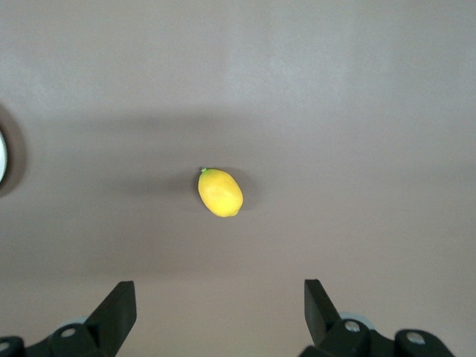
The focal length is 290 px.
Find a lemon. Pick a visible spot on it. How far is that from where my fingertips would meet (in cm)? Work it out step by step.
Where the fingertips would meet: pixel (220, 284), depth ≈ 16.4 cm
Lemon: pixel (219, 190), depth ≈ 45.9 cm
Ahead = object depth - fingertip depth = 45.9 - 16.4 = 29.5 cm
Right of the fingertips ≈ -2.2 cm
Down from the fingertips ≈ -4.3 cm
Distance = √(ahead² + right² + down²) = √(29.5² + (-2.2)² + (-4.3)²) = 29.9 cm
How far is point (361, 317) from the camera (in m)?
0.580
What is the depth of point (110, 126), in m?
0.472
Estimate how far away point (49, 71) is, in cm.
44.8
